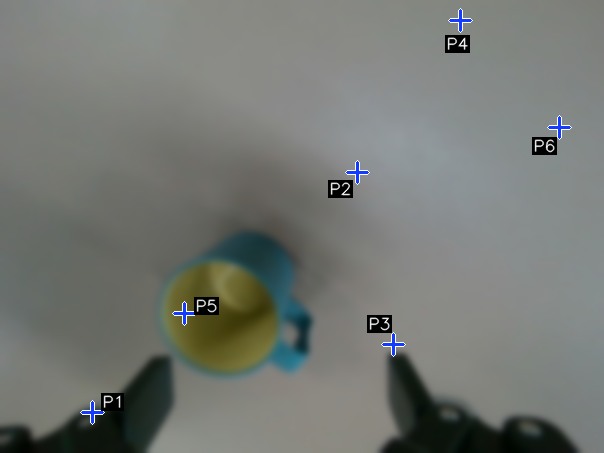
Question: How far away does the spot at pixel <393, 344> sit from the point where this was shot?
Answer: 32.1 cm

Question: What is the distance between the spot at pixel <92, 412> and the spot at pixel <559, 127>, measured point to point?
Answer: 33.4 cm

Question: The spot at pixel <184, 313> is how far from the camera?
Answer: 27.5 cm

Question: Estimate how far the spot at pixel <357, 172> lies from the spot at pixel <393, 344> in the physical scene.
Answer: 15.5 cm

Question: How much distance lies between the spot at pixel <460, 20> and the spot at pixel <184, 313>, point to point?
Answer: 29.9 cm

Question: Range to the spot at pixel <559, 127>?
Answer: 27.5 cm

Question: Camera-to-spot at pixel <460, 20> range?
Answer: 26.6 cm

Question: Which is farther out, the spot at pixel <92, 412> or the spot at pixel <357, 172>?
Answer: the spot at pixel <357, 172>

